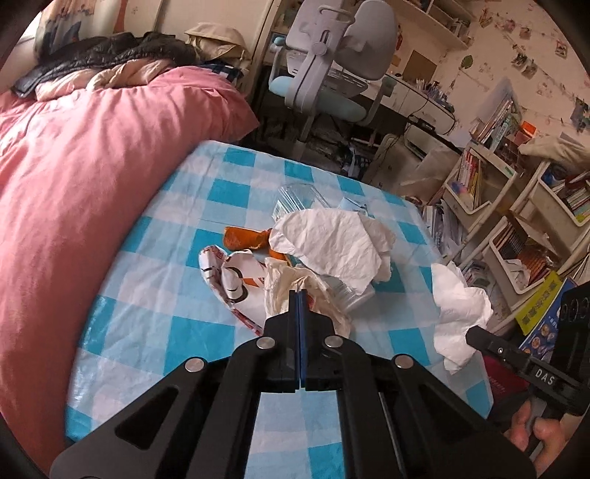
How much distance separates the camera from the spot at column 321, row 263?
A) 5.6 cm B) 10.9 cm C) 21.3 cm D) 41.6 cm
C) 21.3 cm
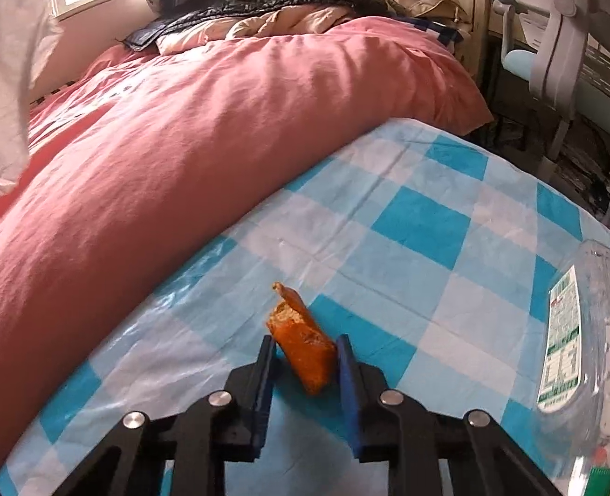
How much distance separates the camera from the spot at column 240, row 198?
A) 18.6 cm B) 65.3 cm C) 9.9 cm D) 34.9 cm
A) 18.6 cm
